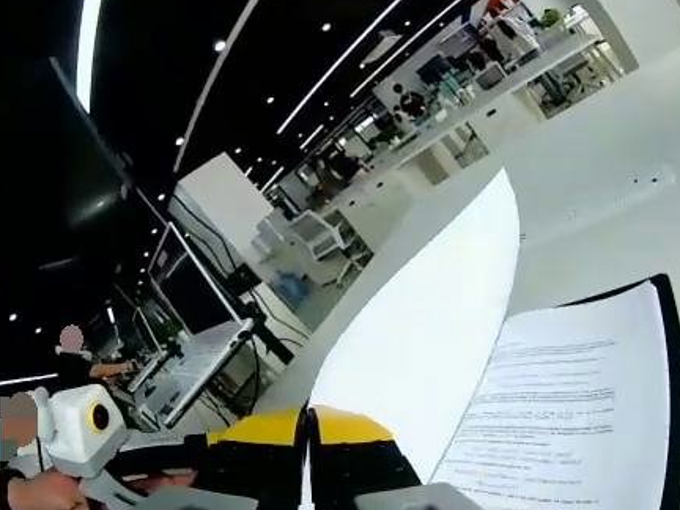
Q: Which is at a greater distance from the camera, the spot at pixel [356, 473] or the sheet at [428, 337]? Format: JSON
A: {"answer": "sheet at [428, 337]"}
Q: How much distance separates the camera from the spot at pixel [484, 110], in metres? No need to be exact. Format: JSON
A: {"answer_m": 2.00}
Q: In this image, which is closer: the spot at pixel [436, 139] or the spot at pixel [284, 263]? Format: JSON
A: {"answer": "spot at pixel [436, 139]"}
